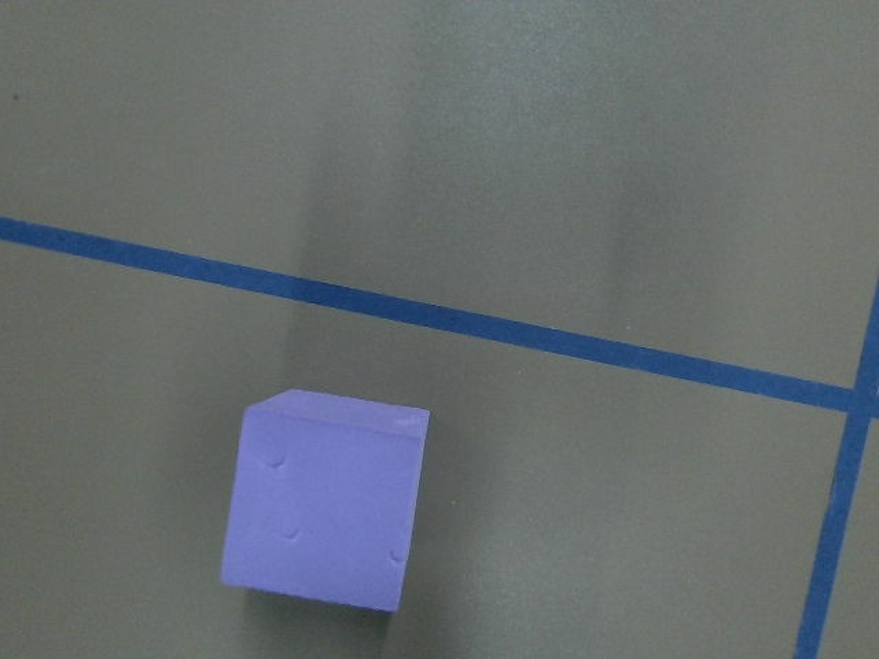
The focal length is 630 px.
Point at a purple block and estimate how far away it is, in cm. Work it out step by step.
Location: (322, 515)
Edges: (308, 598), (339, 397)
Size in pixels = sqrt((339 - 308)^2 + (598 - 397)^2) = 203 px
Actual size: about 7.5 cm
Depth = focal length * actual size / size in pixels = 630 * 7.5 / 203 = 23.3 cm
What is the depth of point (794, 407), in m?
0.269
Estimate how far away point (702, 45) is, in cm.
26.8
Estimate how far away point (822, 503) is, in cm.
26.9
